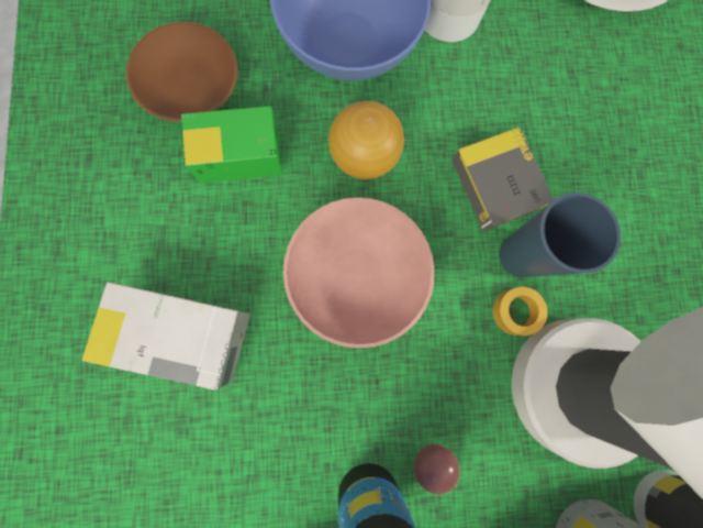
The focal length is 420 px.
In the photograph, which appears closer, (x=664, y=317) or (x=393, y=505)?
(x=393, y=505)

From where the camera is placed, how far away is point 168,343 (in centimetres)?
36.1

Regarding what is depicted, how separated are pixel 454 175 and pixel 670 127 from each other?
0.268 m

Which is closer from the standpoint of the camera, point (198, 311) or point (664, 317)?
point (198, 311)

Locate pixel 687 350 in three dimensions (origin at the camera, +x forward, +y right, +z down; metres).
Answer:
(0.260, 0.209, 0.054)

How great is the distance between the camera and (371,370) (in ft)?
1.399

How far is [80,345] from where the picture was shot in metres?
0.415

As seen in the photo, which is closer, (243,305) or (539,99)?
(243,305)

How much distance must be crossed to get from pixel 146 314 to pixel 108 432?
138 mm

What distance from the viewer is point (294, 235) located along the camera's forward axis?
0.394 metres

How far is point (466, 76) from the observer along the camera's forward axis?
1.588 ft

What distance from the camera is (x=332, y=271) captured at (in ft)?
1.431

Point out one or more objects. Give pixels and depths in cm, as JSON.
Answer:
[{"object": "box", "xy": [231, 144], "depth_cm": 40.4}, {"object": "bowl", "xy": [350, 33], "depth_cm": 48.0}]

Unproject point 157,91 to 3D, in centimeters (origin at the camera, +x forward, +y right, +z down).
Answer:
(45.4, -21.1, -18.7)

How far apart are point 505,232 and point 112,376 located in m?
0.433

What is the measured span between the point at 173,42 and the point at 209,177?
0.161 meters

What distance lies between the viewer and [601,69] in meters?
0.495

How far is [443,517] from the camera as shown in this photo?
408mm
